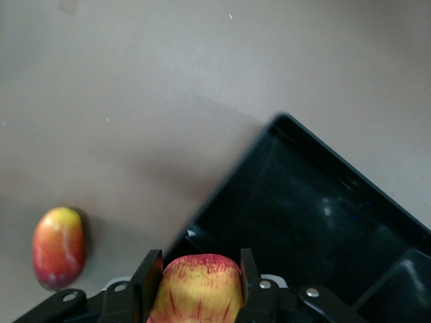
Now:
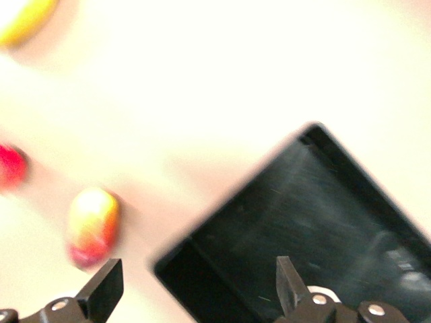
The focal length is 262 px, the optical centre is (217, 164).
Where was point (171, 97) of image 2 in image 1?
[124, 106]
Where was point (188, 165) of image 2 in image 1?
[152, 170]
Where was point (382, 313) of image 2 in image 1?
on the gripper
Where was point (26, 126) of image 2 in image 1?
out of view
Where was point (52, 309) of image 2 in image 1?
on the gripper
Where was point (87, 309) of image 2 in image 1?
on the gripper
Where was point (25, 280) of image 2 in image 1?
out of view
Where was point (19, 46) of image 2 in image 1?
out of view
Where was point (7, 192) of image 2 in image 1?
out of view
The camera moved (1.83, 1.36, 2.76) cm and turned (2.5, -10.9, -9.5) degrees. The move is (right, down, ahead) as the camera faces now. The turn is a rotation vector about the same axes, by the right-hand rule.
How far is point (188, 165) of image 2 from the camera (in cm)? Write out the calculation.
Same point in image 1: (152, 170)
Lens distortion: small
Without the rotation = (152, 170) rotated by (-2.5, 10.9, 9.5) degrees = (202, 175)
Disparity in x = 202 - 188 = 14 px
Pixels from centre = 202 - 217 = -15 px
Depth = (focal length * move right - pixels from centre * move ahead) / disparity = (262 * 1.83 - (-15) * 2.76) / 14 = (479.46 - (-41.4)) / 14 = 520.86 / 14 = 37.2 cm
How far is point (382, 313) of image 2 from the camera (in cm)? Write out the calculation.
Same point in image 1: it moves with the camera, so can't triangulate
Estimated depth ≈ 9.3 cm
